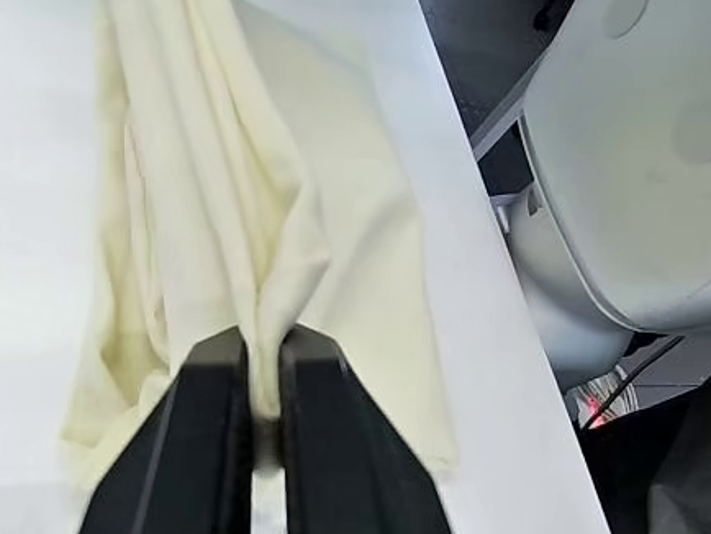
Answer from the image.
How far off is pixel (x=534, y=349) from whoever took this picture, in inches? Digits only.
9.9
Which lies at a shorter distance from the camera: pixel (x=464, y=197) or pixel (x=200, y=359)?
pixel (x=200, y=359)
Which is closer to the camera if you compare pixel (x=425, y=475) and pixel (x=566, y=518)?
pixel (x=425, y=475)
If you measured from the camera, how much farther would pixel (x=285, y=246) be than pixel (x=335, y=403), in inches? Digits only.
1.1
